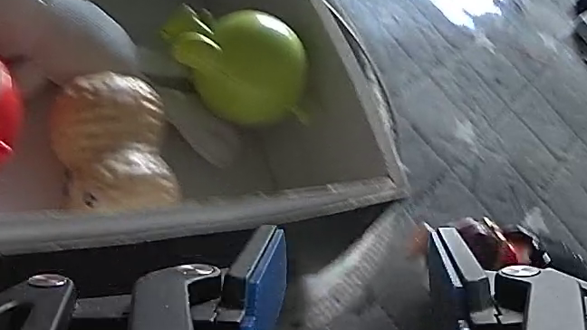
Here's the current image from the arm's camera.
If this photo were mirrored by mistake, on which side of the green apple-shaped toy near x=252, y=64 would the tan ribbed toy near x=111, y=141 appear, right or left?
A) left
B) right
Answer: B
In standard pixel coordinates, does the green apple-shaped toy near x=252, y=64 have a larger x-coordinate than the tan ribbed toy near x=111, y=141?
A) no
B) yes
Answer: B
